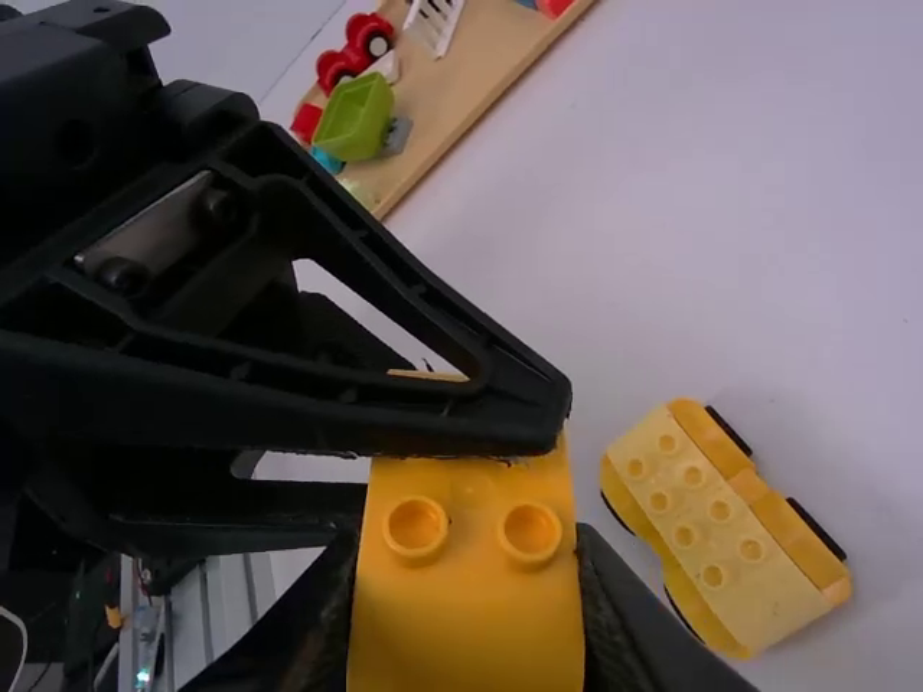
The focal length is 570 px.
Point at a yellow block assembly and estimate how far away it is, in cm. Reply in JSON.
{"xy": [727, 525], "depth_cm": 19.9}
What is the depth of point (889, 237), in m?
0.239
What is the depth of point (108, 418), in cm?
7.6
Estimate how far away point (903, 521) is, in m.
0.203
